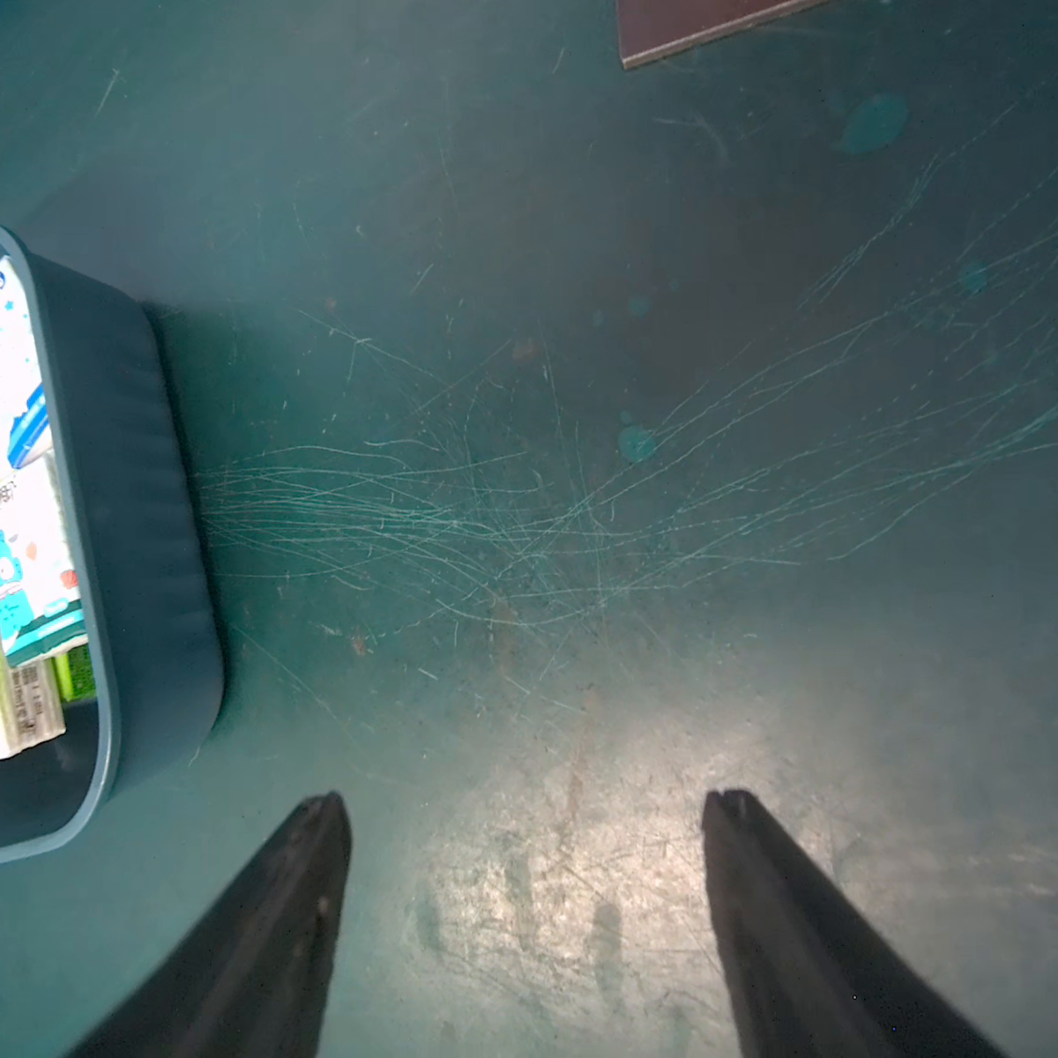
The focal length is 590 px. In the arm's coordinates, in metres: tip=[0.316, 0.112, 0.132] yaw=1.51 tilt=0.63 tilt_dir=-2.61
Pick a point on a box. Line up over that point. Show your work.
Box: at (151, 512)
Going straight down, the gripper lands at: (645, 673)
Error right in the picture ≈ -0.209 m
Error up in the picture ≈ 0.052 m
Picture right, in the arm's axes = (cos(yaw), sin(yaw)) = (cos(1.51), sin(1.51)) = (0.061, 0.998)
Picture up, in the arm's axes = (-sin(yaw), cos(yaw)) = (-0.998, 0.061)
Move = error right * picture right + error up * picture up = -0.209 * (0.061, 0.998) + 0.052 * (-0.998, 0.061) = (-0.065, -0.205) m
Target = tip + move = (0.316, 0.112) + (-0.065, -0.205) = (0.251, -0.093) m
Distance to move = sqrt((-0.065)^2 + (-0.205)^2) = 0.215 m
Already lined up (within 0.02 m)? 0.215 >= 0.02, so no
